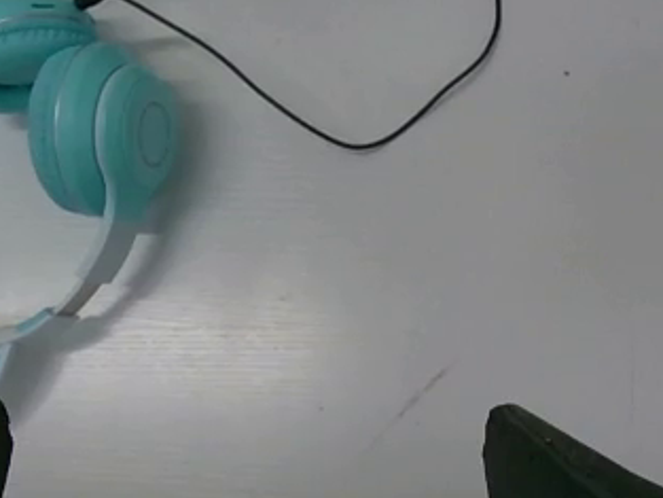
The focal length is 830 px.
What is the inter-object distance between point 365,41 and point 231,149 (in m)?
0.09

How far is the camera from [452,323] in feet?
1.40

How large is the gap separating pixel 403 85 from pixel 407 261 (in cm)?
9.6

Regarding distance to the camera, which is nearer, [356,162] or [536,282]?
[536,282]

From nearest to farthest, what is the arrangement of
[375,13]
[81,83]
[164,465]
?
[81,83] → [164,465] → [375,13]

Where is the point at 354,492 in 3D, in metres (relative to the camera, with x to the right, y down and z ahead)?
(0.012, 0.124, 0.417)

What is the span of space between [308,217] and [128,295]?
0.360ft

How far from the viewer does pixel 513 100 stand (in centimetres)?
44.5

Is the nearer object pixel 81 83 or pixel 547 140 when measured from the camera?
pixel 81 83

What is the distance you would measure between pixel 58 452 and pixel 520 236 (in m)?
0.27

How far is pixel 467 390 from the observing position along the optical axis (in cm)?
41.8

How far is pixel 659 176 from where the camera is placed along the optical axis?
1.395 ft

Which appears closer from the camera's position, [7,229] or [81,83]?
[81,83]

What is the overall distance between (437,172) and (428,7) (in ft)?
0.30

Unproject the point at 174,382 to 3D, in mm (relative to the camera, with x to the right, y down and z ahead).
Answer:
(-85, 72, 443)

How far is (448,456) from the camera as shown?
0.41 metres

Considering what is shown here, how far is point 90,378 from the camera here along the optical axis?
0.45 metres

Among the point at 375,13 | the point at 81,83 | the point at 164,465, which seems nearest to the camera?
the point at 81,83

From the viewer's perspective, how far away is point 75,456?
444 millimetres

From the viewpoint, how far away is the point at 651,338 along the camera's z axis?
0.41 m

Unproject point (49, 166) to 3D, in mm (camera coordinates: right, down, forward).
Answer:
(-141, -41, 410)

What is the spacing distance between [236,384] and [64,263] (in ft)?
0.41

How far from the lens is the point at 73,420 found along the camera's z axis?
1.472ft
